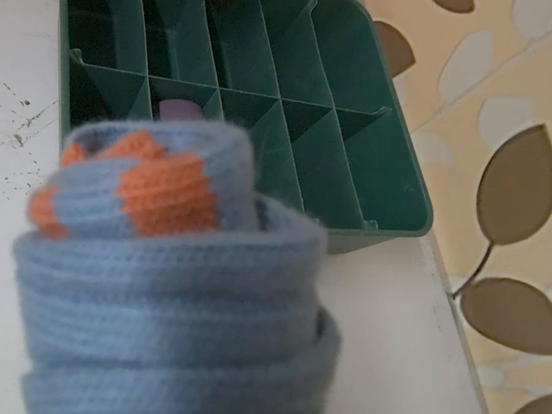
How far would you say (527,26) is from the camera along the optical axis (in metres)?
0.500

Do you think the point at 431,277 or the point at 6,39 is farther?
the point at 431,277

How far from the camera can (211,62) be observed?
0.340 meters

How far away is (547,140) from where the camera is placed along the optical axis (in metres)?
0.480

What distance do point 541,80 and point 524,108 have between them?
0.027m

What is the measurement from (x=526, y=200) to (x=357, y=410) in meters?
0.264

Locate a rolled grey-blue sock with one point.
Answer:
[173, 338]

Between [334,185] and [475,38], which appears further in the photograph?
[475,38]

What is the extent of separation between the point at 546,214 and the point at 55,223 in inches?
20.02

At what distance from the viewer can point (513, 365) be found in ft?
1.602

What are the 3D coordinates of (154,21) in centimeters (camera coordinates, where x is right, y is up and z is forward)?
(-12.0, 17.3, 39.3)

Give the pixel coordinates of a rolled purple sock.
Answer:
[180, 112]

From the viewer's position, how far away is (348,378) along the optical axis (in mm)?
390

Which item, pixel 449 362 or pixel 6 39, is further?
pixel 449 362

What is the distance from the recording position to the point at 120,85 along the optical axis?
11.50 inches

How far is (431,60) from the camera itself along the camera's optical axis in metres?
0.578

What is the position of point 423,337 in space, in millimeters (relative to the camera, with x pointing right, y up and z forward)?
(137, -122, 461)

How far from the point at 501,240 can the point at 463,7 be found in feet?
0.835

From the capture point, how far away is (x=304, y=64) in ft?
1.397
